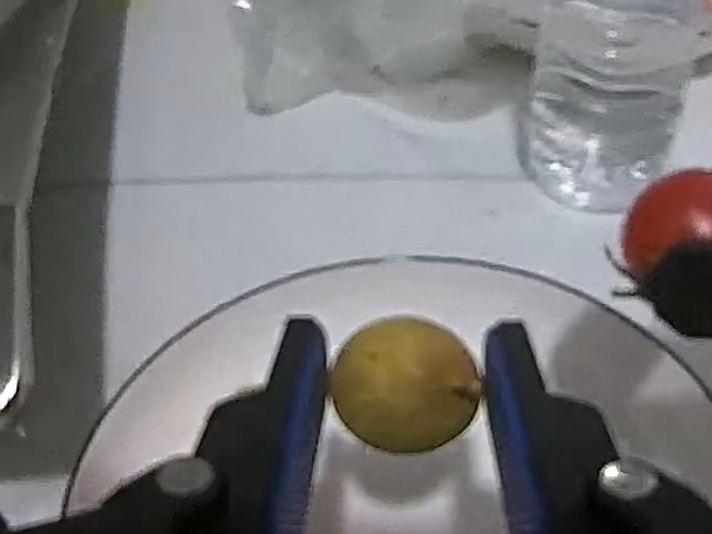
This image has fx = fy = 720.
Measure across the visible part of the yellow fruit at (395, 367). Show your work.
Physical span ~ 2.4 cm
Endpoints: (373, 323), (436, 448)
Apparent span = sqrt((436 - 373)**2 + (448 - 323)**2) = 140 px
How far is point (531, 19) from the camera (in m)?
0.32
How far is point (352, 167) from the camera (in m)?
0.31
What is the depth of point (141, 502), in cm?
7.2
